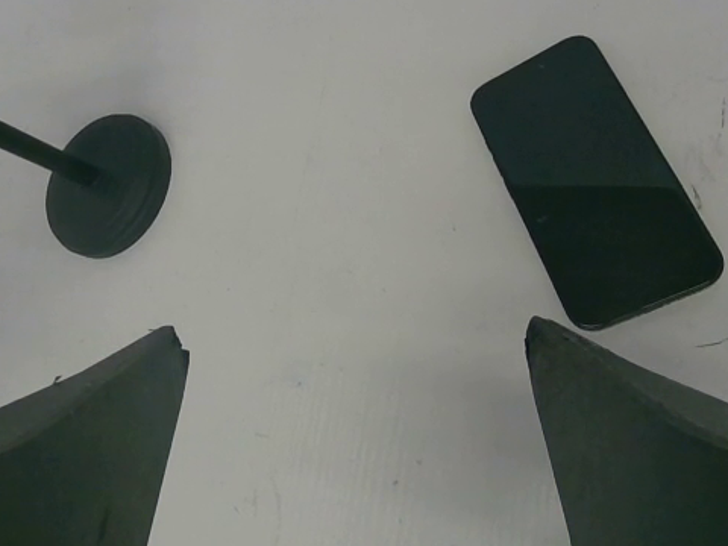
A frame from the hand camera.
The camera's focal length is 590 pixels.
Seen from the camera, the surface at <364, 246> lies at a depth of thirteen inches.
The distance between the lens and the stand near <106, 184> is seventeen inches.
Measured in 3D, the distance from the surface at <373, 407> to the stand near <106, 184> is ten inches.
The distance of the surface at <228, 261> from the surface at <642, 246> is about ten inches.
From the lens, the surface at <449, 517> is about eleven inches away.
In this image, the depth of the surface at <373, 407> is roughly twelve inches.
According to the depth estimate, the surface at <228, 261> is fifteen inches from the camera.
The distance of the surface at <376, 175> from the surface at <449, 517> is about seven inches.
